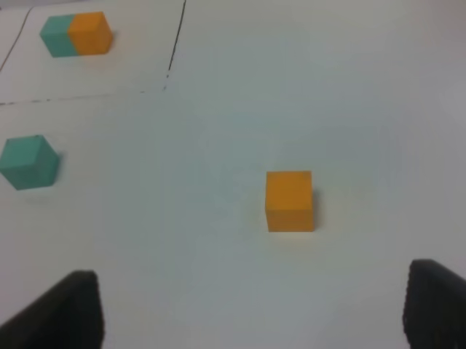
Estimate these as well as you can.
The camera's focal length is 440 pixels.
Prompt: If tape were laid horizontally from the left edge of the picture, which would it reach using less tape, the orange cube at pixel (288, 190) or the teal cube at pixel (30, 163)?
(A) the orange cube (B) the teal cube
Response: B

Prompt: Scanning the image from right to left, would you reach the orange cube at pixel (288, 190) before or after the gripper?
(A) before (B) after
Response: A

